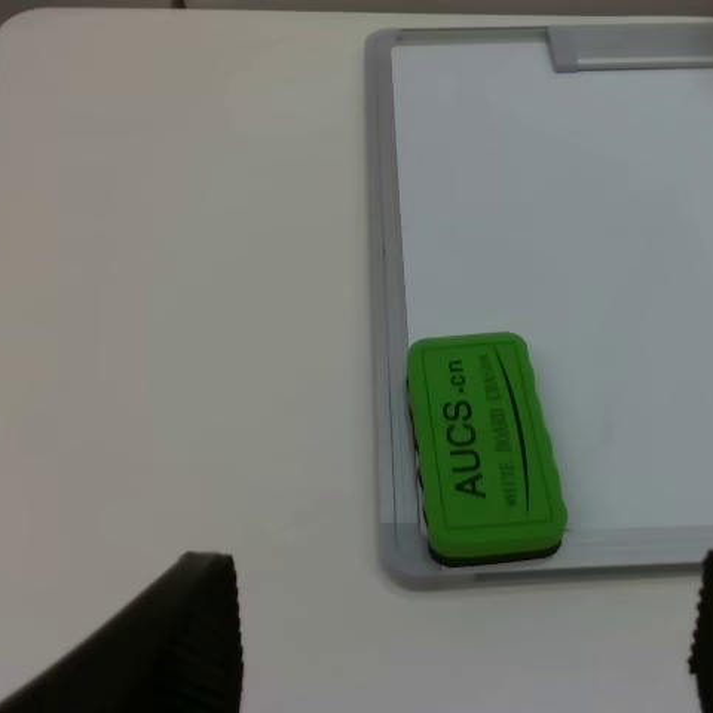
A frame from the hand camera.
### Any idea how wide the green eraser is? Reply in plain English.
Best guess: 59 millimetres.

